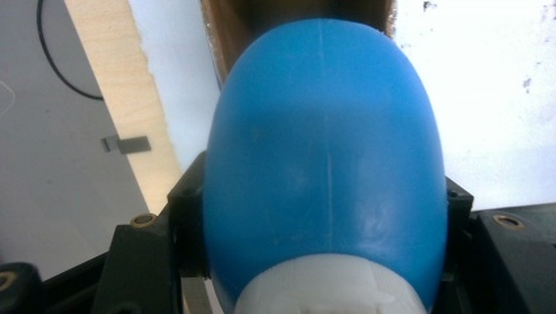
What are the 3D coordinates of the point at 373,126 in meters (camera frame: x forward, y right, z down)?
(0.066, 0.022, -0.007)

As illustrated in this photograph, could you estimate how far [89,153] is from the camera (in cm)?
113.0

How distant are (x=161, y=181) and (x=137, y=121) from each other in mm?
91

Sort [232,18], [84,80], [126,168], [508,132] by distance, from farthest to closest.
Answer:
1. [126,168]
2. [84,80]
3. [508,132]
4. [232,18]

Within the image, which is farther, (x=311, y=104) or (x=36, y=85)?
(x=36, y=85)

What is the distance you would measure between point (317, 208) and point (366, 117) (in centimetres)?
2.4

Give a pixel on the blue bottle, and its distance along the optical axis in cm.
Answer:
[320, 149], 6.5 cm

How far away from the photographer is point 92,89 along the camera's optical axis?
1024 millimetres

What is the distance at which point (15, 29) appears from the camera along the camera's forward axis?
95.0 centimetres

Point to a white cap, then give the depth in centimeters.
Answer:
(328,292), 5.3 centimeters

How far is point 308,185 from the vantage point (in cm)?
6.4

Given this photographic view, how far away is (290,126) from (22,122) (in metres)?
1.426

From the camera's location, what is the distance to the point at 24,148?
3.723 ft

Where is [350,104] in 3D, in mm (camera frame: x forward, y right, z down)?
(67, 17, -13)

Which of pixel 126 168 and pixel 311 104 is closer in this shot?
pixel 311 104

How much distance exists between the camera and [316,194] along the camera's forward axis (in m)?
0.063

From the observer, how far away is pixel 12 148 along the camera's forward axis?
44.76 inches

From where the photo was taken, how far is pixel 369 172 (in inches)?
2.51

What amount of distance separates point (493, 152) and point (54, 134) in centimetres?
137.0
